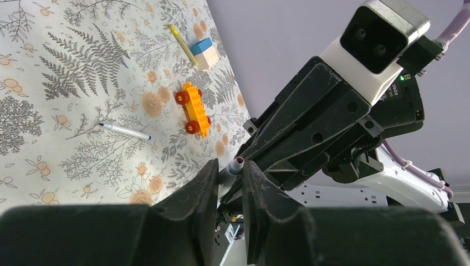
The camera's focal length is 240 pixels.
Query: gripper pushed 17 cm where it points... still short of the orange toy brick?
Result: Yes.
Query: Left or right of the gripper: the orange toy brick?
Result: Left.
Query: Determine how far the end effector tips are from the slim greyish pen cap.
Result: About 2.2 cm.
